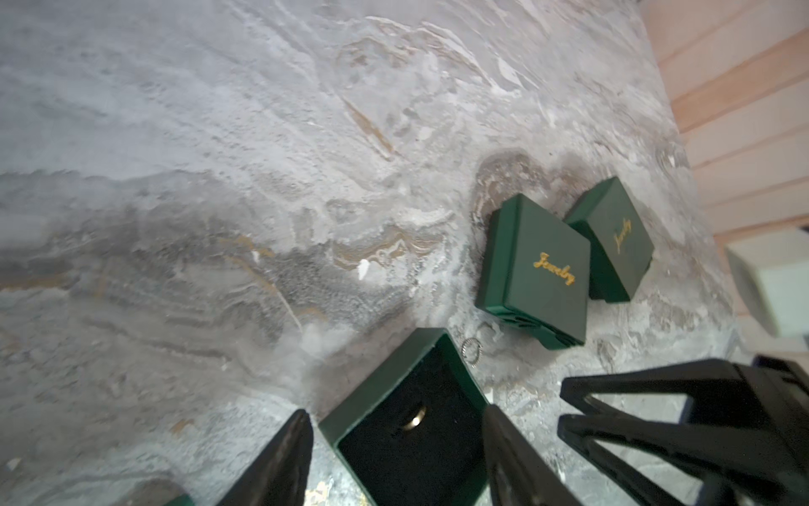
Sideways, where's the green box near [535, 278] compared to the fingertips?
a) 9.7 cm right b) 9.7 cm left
a)
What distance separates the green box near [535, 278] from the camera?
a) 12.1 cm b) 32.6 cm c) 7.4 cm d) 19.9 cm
d)
